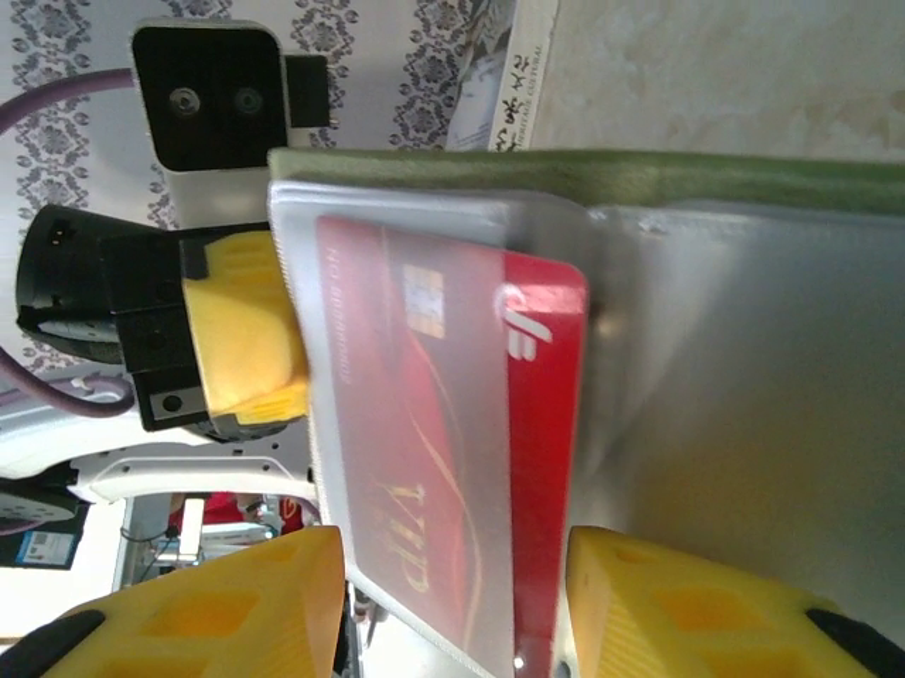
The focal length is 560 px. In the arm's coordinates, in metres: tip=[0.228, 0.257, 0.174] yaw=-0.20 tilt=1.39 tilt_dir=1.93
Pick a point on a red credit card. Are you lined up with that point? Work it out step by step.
Red credit card: at (453, 451)
Where the gripper would land if it went straight down: (532, 559)
Error right in the image ≈ 0.006 m (as if seen from straight overhead; perspective puts the point's pixel left of the landing spot)
Error up in the image ≈ 0.016 m
Image right, in the arm's axes = (cos(yaw), sin(yaw)) = (cos(-0.20), sin(-0.20)) = (0.980, -0.199)
Image up, in the arm's axes = (-sin(yaw), cos(yaw)) = (0.199, 0.980)
Move = error right * image right + error up * image up = 0.006 * (0.980, -0.199) + 0.016 * (0.199, 0.980) = (0.009, 0.014) m
New position = tip + move = (0.228, 0.257) + (0.009, 0.014) = (0.237, 0.271) m
Distance to move = sqrt(0.009^2 + 0.014^2) = 0.017 m
Lined up (within 0.02 m)? 0.017 < 0.02, so yes
